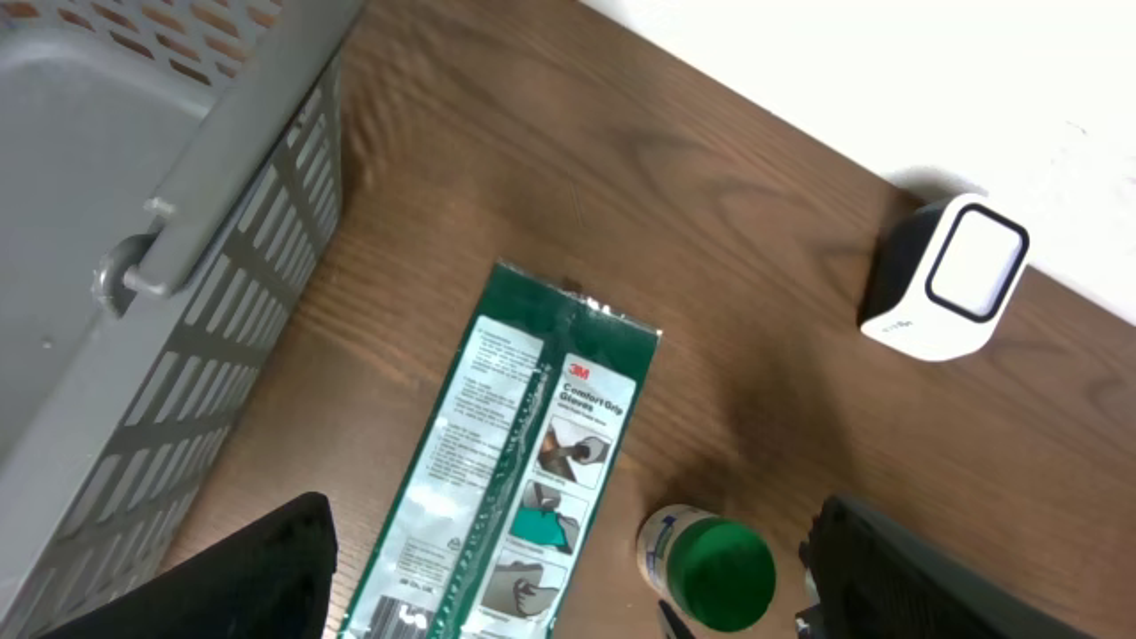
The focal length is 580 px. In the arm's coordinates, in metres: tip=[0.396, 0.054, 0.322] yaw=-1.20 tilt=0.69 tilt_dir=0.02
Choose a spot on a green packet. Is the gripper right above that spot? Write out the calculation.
Green packet: pixel (490, 517)
Going straight down, the gripper lands at: (443, 452)
Offset right in the image ≈ 0.034 m
Offset up in the image ≈ -0.043 m
Image right, in the arm's axes = (cos(yaw), sin(yaw)) = (cos(-1.20), sin(-1.20)) = (0.362, -0.932)
Image up, in the arm's axes = (-sin(yaw), cos(yaw)) = (0.932, 0.362)
Move = offset right · image right + offset up · image up = 0.034 · (0.362, -0.932) + (-0.043) · (0.932, 0.362) = (-0.028, -0.047) m
Goal = tip + move = (0.396, 0.054) + (-0.028, -0.047) = (0.368, 0.007) m
Length of the move = √((-0.028)² + (-0.047)²) = 0.055 m
Lined up (within 0.02 m)? 0.055 ≥ 0.02, so no
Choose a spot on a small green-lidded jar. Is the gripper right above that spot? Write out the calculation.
Small green-lidded jar: pixel (703, 552)
Going straight down, the gripper lands at: (443, 452)
Offset right in the image ≈ 0.156 m
Offset up in the image ≈ -0.059 m
Image right, in the arm's axes = (cos(yaw), sin(yaw)) = (cos(-1.20), sin(-1.20)) = (0.362, -0.932)
Image up, in the arm's axes = (-sin(yaw), cos(yaw)) = (0.932, 0.362)
Move = offset right · image right + offset up · image up = 0.156 · (0.362, -0.932) + (-0.059) · (0.932, 0.362) = (0.001, -0.167) m
Goal = tip + move = (0.396, 0.054) + (0.001, -0.167) = (0.397, -0.113) m
Length of the move = √(0.001² + (-0.167)²) = 0.167 m
Lined up (within 0.02 m)? 0.167 ≥ 0.02, so no
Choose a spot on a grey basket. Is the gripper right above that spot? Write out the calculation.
Grey basket: pixel (128, 116)
Going straight down, the gripper lands at: (443, 452)
Offset right in the image ≈ -0.211 m
Offset up in the image ≈ 0.213 m
Image right, in the arm's axes = (cos(yaw), sin(yaw)) = (cos(-1.20), sin(-1.20)) = (0.362, -0.932)
Image up, in the arm's axes = (-sin(yaw), cos(yaw)) = (0.932, 0.362)
Move = offset right · image right + offset up · image up = -0.211 · (0.362, -0.932) + 0.213 · (0.932, 0.362) = (0.122, 0.274) m
Goal = tip + move = (0.396, 0.054) + (0.122, 0.274) = (0.518, 0.328) m
Length of the move = √(0.122² + 0.274²) = 0.300 m
Lined up (within 0.02 m)? 0.300 ≥ 0.02, so no
